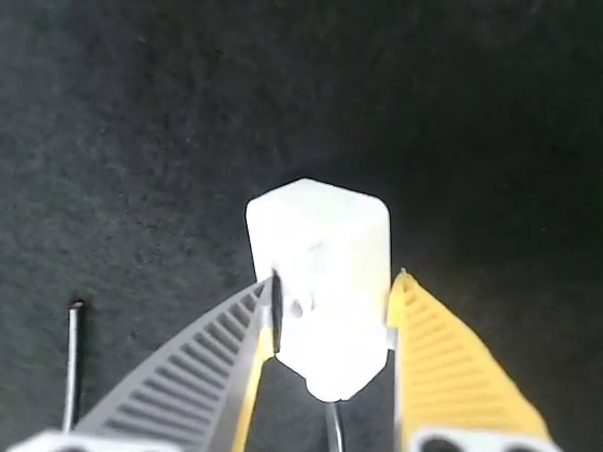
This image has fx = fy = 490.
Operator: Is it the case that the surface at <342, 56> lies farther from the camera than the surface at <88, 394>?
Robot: Nope.
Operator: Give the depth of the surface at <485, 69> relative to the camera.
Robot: Looking through the camera, the surface at <485, 69> is about 91 millimetres away.
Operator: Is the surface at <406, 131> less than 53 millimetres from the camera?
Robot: Nope.
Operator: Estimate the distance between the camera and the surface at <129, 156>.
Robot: Measured from the camera, the surface at <129, 156> is 97 millimetres away.
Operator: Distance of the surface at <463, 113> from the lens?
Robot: The z-distance from the camera to the surface at <463, 113> is 95 millimetres.
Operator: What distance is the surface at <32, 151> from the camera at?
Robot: From where the picture was taken, the surface at <32, 151> is about 96 millimetres away.
